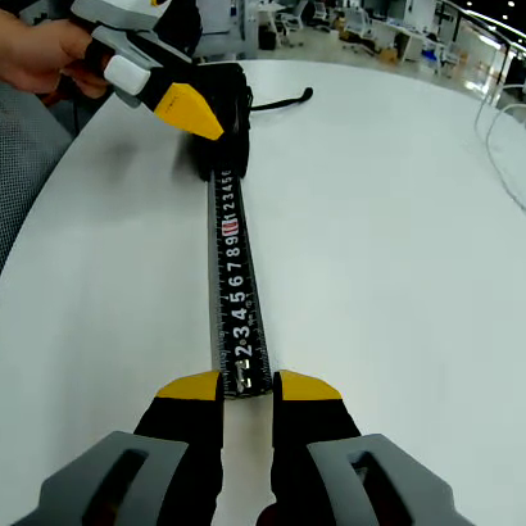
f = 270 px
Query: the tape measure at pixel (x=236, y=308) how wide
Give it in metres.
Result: 0.024 metres
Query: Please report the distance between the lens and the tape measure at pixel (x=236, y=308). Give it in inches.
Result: 5.2 inches
